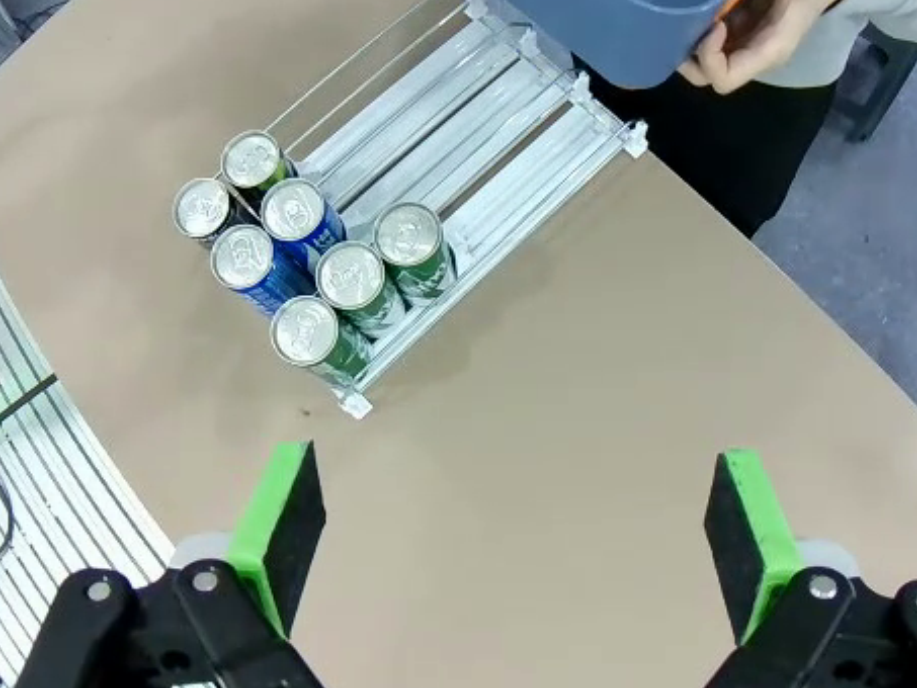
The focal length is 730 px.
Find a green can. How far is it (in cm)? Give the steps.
Pixel: (415, 253)
Edge pixels: (388, 266), (444, 238)
Span in pixels = √((444 - 388)² + (266 - 238)²) = 63 px
True span ≈ 4.6 cm
Distance from the camera = focal length · true span / span in pixels = 730 · 4.6 / 63 = 53.3 cm
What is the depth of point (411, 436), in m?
0.630
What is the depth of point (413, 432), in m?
0.631
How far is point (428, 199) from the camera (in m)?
0.686
